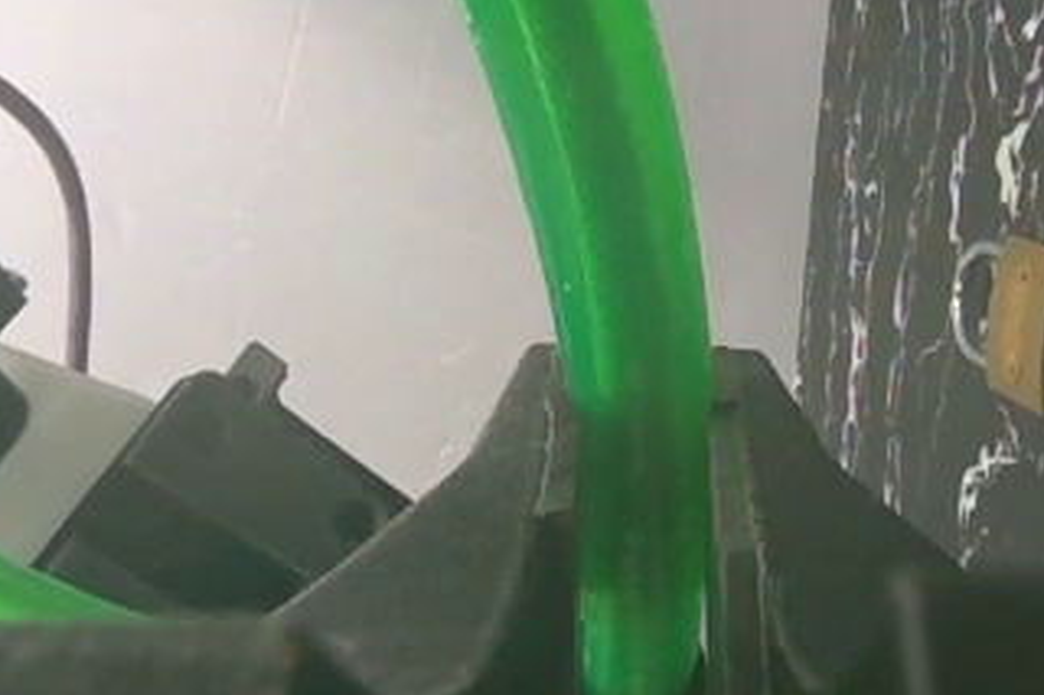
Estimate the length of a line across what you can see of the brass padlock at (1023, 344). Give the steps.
Physical span ≈ 6.5 cm
Edge pixels: (1018, 403), (1034, 244)
Apparent span = √((1034 - 1018)² + (403 - 244)²) = 160 px
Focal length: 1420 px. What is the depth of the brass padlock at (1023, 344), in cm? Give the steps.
Distance = focal length · physical span / apparent span = 1420 · 6.5 / 160 = 57.7 cm
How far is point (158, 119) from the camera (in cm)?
84.2
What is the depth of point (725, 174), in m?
0.929
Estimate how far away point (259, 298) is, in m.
0.860
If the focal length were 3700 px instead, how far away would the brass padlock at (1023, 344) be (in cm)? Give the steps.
Distance = focal length · physical span / apparent span = 3700 · 6.5 / 160 = 150.3 cm
